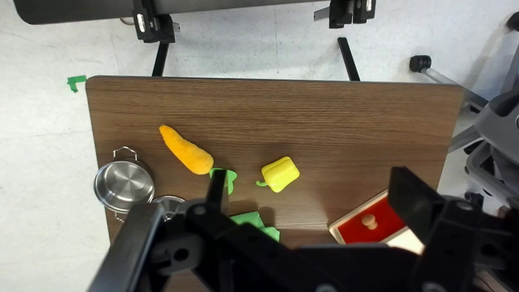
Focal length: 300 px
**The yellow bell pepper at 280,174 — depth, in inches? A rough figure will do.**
Looks like 20 inches.

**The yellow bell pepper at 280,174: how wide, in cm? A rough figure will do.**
Approximately 5 centimetres.

